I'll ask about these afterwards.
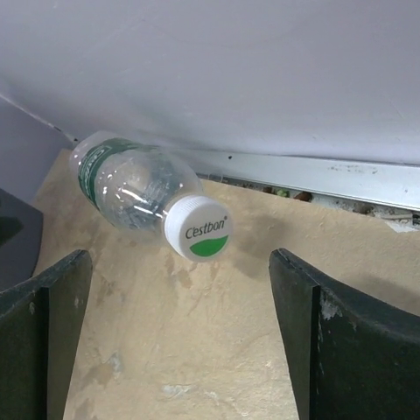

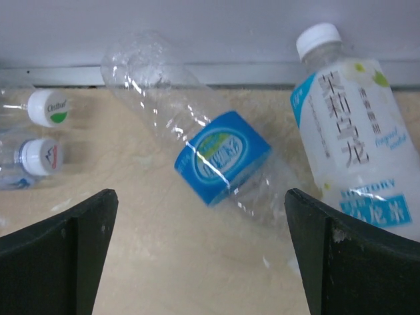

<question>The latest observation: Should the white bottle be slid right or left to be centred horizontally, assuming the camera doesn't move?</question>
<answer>Left.</answer>
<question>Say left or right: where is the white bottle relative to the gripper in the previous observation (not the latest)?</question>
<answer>Left.</answer>
